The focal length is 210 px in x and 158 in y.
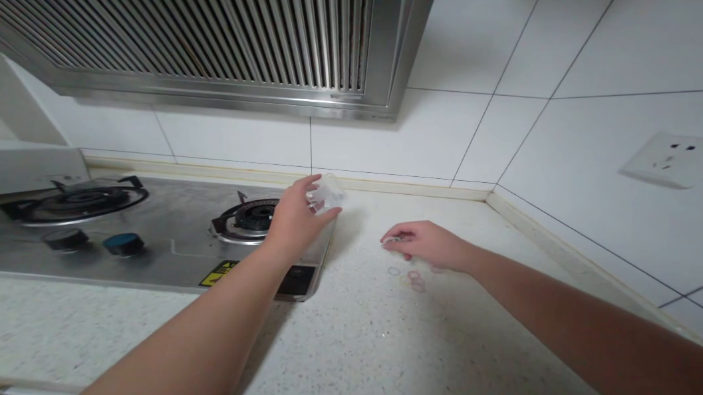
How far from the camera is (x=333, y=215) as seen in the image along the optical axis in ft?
1.00

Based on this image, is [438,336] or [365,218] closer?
[438,336]

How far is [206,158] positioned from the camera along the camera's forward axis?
69.2cm

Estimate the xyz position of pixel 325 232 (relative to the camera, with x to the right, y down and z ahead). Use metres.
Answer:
(-0.054, 0.099, 0.442)

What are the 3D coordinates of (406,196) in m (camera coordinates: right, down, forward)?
(0.171, -0.005, 0.639)

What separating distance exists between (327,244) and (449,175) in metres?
0.48

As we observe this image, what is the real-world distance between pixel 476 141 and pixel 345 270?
0.56 meters

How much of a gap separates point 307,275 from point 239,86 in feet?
1.89

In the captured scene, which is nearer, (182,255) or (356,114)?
(182,255)

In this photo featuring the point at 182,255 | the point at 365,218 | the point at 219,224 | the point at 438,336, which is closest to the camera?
the point at 438,336

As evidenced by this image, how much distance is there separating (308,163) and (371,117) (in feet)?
0.87

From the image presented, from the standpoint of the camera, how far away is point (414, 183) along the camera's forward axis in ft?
2.17

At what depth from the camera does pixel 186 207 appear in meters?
0.51

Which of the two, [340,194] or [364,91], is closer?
[364,91]

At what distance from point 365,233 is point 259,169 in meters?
0.46

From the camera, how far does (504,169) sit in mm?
609

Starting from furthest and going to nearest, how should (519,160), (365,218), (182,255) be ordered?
(519,160)
(365,218)
(182,255)

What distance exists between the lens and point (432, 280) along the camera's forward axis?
1.125 feet

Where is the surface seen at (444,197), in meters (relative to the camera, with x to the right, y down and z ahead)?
(0.296, 0.002, 0.655)

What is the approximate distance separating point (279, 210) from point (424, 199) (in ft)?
1.56

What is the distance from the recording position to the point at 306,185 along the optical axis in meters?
0.28

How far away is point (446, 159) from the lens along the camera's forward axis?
0.62 meters

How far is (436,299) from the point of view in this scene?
311 millimetres
